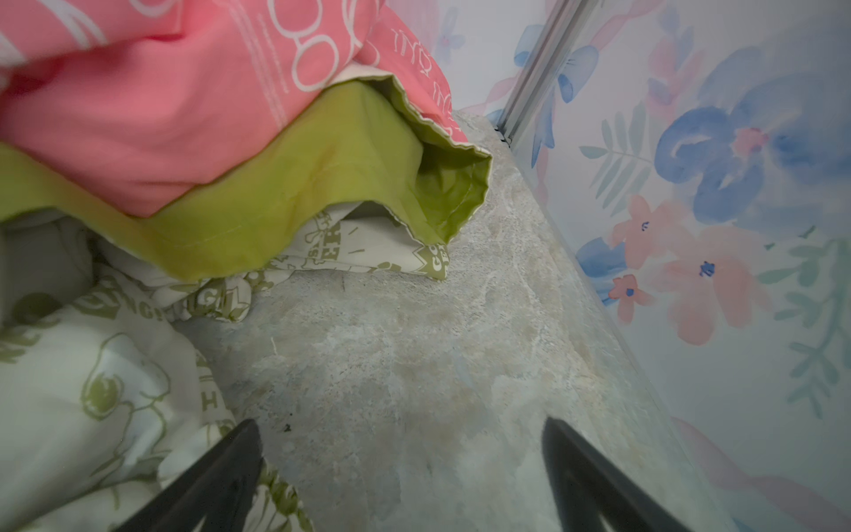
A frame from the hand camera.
With depth held fixed, what translation aligns the gripper with the cloth at (143, 115)? Use centimetres. No need to be exact.
Answer: left 7; up 9
Given the gripper's current pointing direction, how far ahead of the fingertips is the cloth at (143, 115)? Use centimetres. No need to be exact.
Answer: 3
